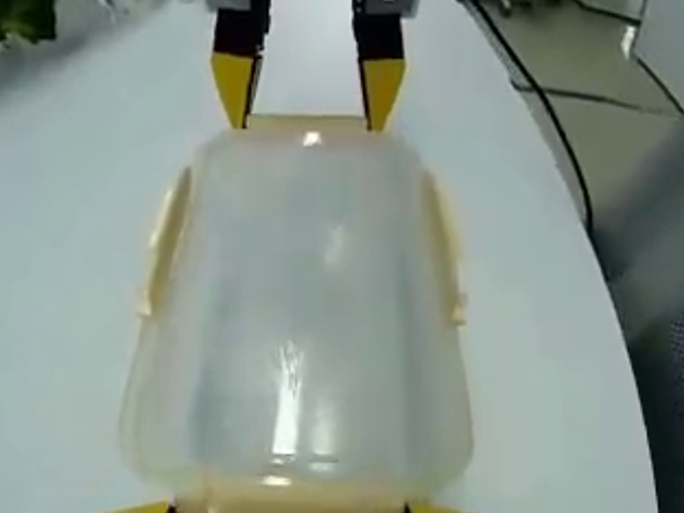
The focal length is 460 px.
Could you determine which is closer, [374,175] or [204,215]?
[204,215]

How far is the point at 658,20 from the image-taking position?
1.897m

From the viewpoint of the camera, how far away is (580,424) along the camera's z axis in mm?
208

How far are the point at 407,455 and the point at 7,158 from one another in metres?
0.440

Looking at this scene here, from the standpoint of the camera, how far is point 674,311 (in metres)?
0.245

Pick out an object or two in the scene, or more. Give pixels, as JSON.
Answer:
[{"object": "clear plastic food container", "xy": [296, 321]}]

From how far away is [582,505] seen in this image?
180 mm

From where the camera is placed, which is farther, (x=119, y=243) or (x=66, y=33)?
(x=66, y=33)

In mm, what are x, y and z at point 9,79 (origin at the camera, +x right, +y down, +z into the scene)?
(-451, -258, 486)

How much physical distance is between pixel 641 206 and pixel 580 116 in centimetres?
182.0

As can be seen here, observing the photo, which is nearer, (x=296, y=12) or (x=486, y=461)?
(x=486, y=461)

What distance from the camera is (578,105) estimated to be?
1824 millimetres

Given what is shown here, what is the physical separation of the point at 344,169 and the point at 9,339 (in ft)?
0.764

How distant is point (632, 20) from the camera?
260.0 centimetres

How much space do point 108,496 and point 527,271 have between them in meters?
0.267

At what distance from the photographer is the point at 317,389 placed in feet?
0.585

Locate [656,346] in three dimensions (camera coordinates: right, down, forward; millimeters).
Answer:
(213, 55, 255)

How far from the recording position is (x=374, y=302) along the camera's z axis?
0.202 metres
